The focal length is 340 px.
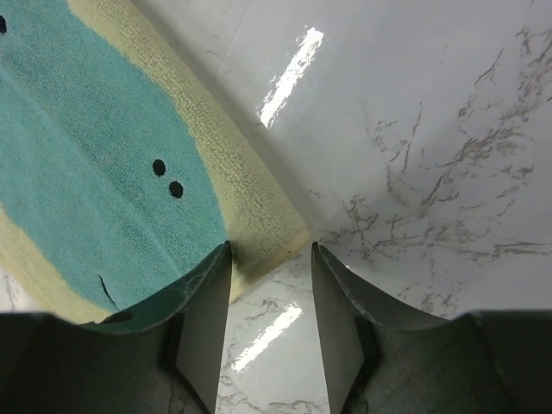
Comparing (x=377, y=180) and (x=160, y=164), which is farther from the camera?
(x=160, y=164)

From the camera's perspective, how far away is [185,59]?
149 mm

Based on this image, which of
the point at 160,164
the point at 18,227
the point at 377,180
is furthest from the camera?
the point at 18,227

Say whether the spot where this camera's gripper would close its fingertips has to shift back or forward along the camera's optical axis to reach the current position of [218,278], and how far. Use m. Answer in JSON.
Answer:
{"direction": "back", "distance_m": 0.032}

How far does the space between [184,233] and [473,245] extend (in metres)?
0.129

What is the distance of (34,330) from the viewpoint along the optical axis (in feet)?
0.112

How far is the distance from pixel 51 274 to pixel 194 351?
21.4cm

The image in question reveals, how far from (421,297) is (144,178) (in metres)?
0.141

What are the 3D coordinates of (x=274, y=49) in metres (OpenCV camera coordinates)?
(0.000, -0.062, 0.131)

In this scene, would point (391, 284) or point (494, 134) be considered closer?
point (494, 134)

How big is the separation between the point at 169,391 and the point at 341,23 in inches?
4.84

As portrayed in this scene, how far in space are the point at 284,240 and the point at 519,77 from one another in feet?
0.324

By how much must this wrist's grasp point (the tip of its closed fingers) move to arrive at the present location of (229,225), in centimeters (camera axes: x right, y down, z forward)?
(-1.8, -1.3, 0.4)

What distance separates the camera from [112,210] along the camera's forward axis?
18.6 centimetres

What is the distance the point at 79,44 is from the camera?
157 millimetres

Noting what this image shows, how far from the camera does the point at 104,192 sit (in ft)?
0.602

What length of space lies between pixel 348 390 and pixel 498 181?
0.088 m

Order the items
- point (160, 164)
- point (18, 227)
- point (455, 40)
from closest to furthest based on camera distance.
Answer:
point (455, 40), point (160, 164), point (18, 227)

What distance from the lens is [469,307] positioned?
0.438ft

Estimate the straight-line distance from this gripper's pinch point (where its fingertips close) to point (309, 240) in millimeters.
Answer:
19

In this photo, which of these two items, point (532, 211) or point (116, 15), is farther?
point (116, 15)

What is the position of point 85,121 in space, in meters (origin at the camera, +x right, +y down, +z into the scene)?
(-0.097, -0.045, 0.172)

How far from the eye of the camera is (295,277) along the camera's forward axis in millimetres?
164

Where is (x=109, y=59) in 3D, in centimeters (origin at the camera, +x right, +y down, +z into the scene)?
(-7.5, -6.8, 15.2)

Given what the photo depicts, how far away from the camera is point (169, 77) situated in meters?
0.142

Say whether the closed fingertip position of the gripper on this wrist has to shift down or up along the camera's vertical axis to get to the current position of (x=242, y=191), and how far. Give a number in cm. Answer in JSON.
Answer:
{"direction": "up", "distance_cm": 2.8}

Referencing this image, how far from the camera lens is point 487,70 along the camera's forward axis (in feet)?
0.348
